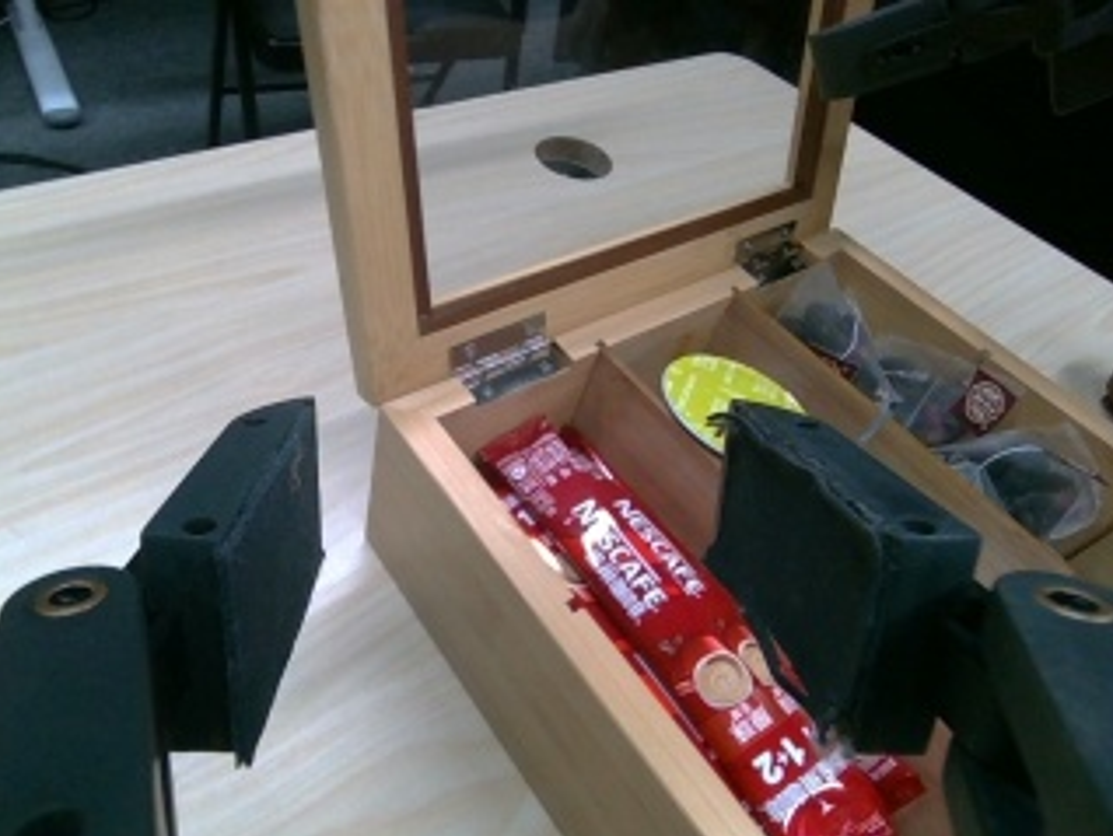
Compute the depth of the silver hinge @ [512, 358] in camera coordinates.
0.246 m
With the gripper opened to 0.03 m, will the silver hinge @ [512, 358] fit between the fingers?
yep
